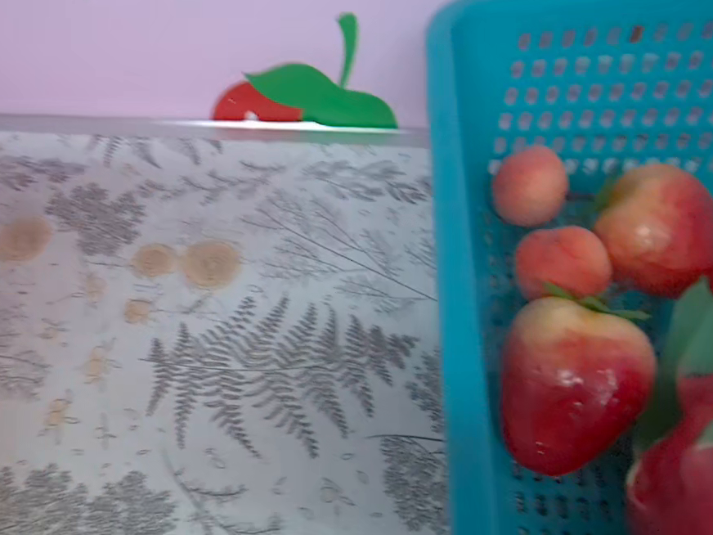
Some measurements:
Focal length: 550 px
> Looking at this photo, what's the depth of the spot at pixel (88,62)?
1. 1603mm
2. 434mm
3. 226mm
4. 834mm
2
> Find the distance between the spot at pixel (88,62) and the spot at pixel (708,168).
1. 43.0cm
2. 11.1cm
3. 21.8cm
1
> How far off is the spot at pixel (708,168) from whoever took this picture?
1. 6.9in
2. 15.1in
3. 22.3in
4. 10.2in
2
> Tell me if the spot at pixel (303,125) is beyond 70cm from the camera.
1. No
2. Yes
1
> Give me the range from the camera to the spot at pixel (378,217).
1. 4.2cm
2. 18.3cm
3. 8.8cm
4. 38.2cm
4
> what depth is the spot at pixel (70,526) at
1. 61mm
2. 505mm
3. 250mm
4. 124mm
3
